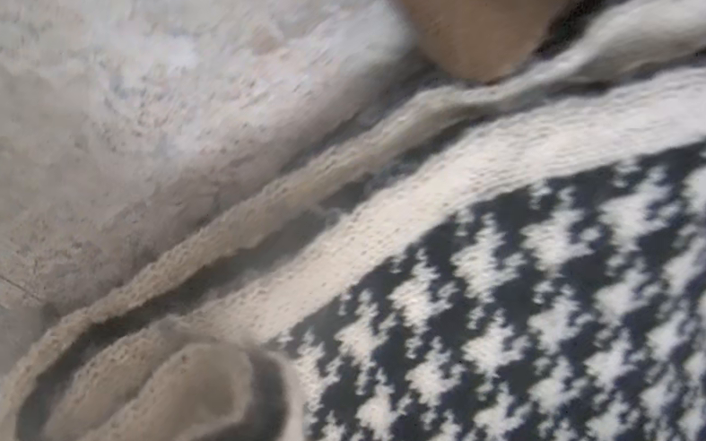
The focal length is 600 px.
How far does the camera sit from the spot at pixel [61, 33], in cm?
11.6 centimeters
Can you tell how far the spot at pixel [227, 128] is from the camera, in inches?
5.7 inches
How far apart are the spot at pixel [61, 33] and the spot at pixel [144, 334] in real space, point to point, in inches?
2.5 inches
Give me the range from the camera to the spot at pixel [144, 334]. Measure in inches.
5.1 inches
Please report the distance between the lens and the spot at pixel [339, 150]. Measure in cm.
16.2 centimeters
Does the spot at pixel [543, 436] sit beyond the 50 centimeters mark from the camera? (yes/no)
no
